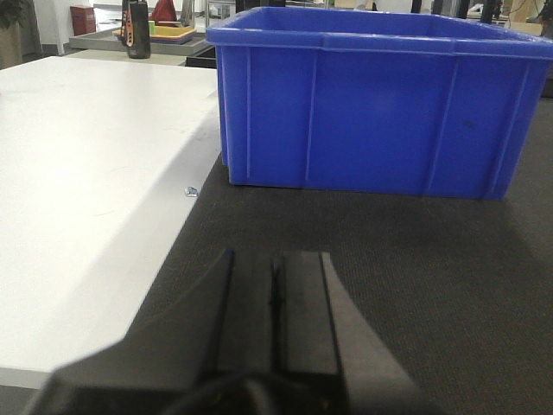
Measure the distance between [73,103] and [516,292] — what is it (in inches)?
30.49

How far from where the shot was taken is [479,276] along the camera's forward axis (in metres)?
0.354

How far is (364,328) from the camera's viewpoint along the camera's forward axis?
0.086 m

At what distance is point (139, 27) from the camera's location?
3.715 feet

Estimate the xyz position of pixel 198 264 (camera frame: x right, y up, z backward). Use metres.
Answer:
(-0.058, -0.064, -0.362)

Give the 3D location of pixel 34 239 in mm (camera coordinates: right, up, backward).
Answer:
(-216, -47, -402)

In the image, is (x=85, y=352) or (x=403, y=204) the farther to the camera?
(x=403, y=204)

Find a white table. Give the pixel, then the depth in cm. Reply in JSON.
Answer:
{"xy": [78, 173], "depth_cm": 53.7}

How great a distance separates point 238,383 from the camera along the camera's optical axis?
0.069m

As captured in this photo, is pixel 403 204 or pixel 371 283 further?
pixel 403 204

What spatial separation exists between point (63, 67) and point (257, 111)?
2.859ft

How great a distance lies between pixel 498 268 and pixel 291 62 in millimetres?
267

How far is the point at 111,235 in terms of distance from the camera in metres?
0.409

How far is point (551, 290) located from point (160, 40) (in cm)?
117.0

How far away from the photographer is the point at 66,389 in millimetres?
59

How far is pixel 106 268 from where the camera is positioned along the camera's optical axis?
362mm

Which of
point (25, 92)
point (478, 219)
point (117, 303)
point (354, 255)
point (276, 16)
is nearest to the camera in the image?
point (117, 303)

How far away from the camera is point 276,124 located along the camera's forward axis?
18.14 inches
